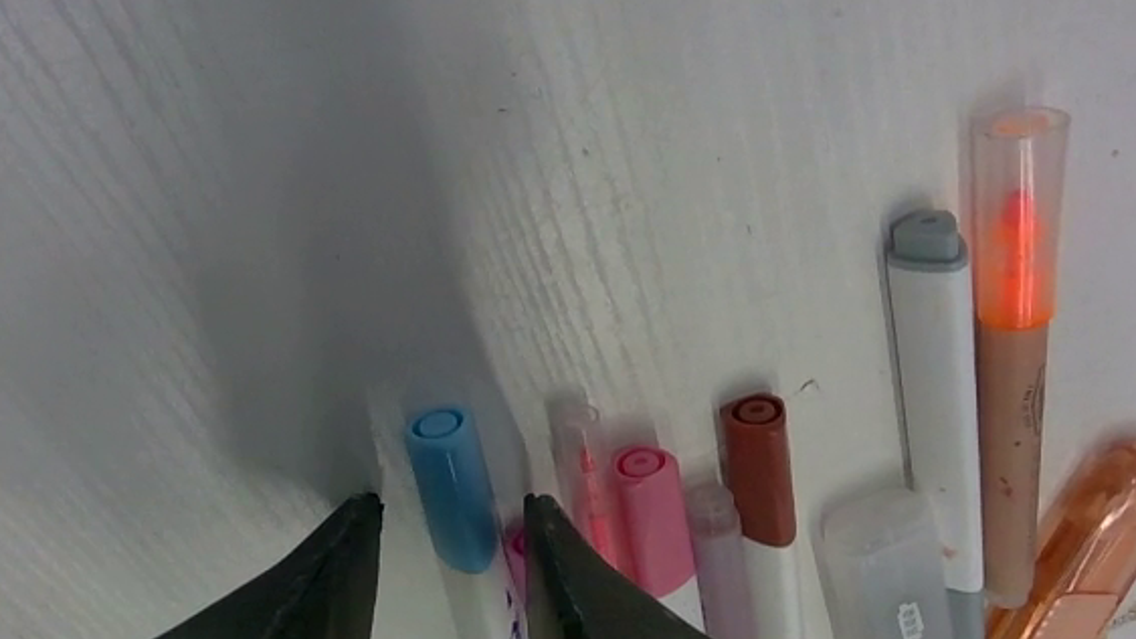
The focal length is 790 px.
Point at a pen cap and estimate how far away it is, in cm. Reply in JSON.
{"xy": [1019, 154], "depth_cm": 13.1}
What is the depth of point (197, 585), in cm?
15.1
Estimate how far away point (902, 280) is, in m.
0.142
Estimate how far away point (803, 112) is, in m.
0.128
